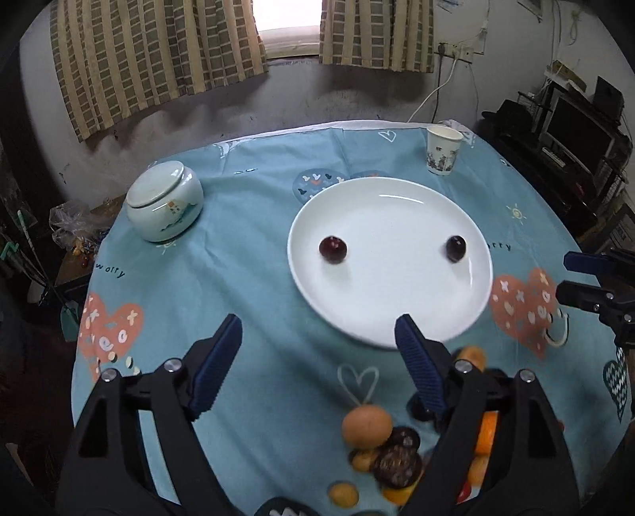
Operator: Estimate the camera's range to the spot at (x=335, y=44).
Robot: Looks like 23.9 inches.
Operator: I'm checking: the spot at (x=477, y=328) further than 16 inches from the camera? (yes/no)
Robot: no
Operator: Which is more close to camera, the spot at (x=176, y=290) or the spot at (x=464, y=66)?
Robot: The nearer one is the spot at (x=176, y=290).
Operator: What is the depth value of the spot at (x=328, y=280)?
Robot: It's 10.8 inches away.
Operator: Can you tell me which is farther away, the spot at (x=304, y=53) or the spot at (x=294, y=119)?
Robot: The spot at (x=294, y=119), by depth.
